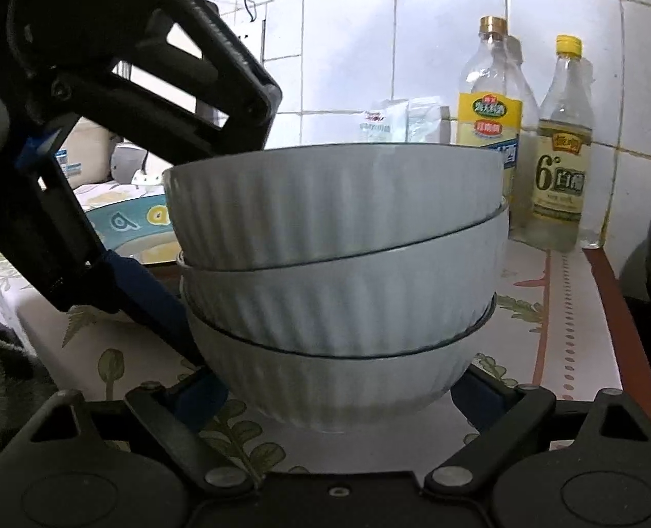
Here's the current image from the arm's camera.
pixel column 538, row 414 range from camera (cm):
7.0
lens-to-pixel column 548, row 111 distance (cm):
34.4
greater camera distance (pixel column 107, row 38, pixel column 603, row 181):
pixel column 603, row 181
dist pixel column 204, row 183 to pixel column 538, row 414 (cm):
8.6
